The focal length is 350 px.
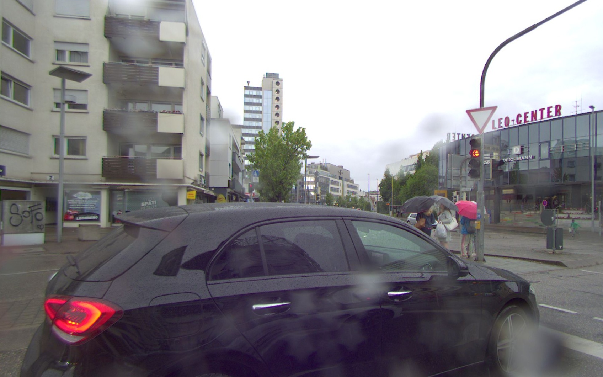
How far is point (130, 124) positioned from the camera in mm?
21788

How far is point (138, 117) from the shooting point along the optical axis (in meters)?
22.3

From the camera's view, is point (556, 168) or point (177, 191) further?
point (556, 168)

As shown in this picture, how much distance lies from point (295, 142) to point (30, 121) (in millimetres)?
18381

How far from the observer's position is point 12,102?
2005cm

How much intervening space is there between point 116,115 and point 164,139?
3103mm

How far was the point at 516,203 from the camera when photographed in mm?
45609

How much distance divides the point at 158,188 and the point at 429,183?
184 feet

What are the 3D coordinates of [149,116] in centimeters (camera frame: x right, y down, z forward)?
(-938, -425, 2194)

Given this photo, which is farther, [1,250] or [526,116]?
[1,250]

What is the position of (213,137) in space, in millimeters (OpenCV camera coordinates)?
(-8026, -4476, 32437)

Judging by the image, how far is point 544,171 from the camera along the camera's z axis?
3647 cm

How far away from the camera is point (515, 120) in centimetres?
945

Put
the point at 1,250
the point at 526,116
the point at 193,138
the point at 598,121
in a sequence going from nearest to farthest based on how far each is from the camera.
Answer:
the point at 526,116, the point at 1,250, the point at 193,138, the point at 598,121

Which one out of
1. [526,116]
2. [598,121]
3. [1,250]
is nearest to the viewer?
[526,116]

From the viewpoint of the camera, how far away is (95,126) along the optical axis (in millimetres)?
21876

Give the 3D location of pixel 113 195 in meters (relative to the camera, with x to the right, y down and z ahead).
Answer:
(-11.86, 0.46, 22.43)

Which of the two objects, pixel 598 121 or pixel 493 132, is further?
pixel 598 121

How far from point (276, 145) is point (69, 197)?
1590 cm

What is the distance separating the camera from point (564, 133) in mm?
37742

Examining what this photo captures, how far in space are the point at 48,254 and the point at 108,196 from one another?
12.9m

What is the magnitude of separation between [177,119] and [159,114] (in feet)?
3.53

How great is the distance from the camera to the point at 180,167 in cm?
2221
